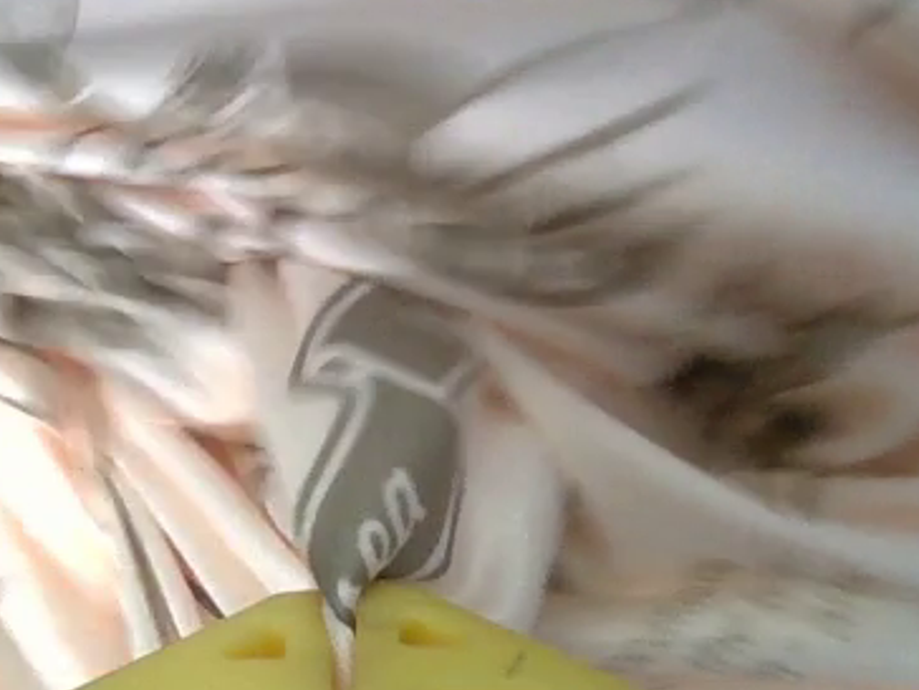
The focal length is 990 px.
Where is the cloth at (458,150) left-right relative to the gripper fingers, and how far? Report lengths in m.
0.016 m to the right
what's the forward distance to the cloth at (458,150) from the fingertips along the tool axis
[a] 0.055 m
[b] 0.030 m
a
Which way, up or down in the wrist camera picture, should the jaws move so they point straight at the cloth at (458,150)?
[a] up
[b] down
a
